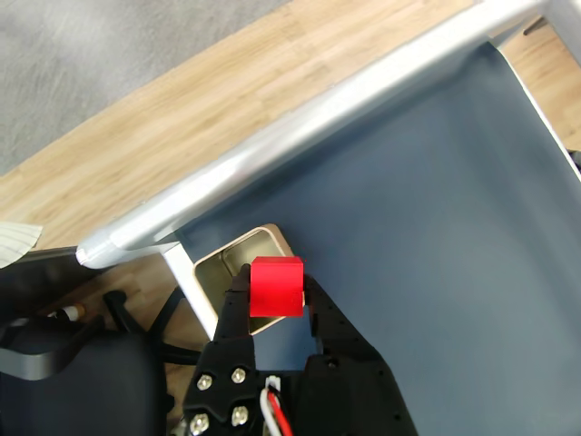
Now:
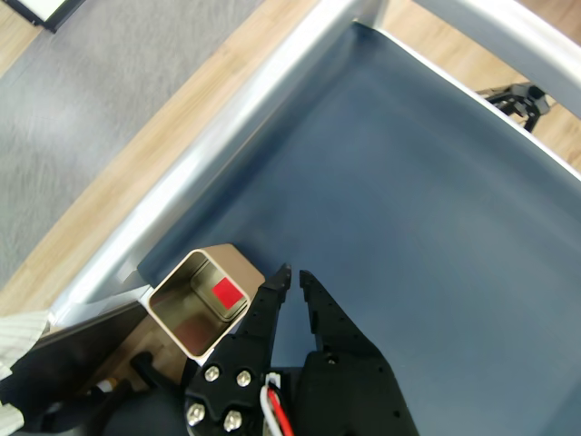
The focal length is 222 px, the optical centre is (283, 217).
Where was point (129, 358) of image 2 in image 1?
[102, 292]
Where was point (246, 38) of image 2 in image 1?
[313, 5]
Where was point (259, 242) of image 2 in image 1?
[300, 231]
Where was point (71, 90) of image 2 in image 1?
[113, 0]
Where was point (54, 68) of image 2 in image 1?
out of view
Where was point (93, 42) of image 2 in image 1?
out of view
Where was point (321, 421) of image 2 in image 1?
on the gripper
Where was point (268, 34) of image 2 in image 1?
[337, 9]
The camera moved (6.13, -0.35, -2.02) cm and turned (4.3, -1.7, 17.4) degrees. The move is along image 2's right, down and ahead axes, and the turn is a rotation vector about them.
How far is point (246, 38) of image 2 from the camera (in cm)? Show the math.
In image 1: (313, 5)
Lens distortion: small
Without the rotation = (313, 5) rotated by (-4.3, 1.7, -17.4) degrees = (259, 34)
Parallax in x = 259 - 246 = 13 px
Pixels from centre = 259 - 283 = -24 px
Depth = (focal length · move right - pixels from centre · move ahead) / parallax = (222 · 6.13 - (-24) · (-2.02)) / 13 = (1360.86 - 48.48) / 13 = 1312.38 / 13 = 101.0 cm
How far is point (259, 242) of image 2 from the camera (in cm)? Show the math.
In image 1: (300, 231)
Lens distortion: small
Without the rotation = (300, 231) rotated by (-4.3, 1.7, -17.4) degrees = (313, 241)
Parallax in x = 313 - 259 = 54 px
Pixels from centre = 313 - 283 = 30 px
Depth = (focal length · move right - pixels from centre · move ahead) / parallax = (222 · 6.13 - 30 · (-2.02)) / 54 = (1360.86 - (-60.6)) / 54 = 1421.46 / 54 = 26.3 cm
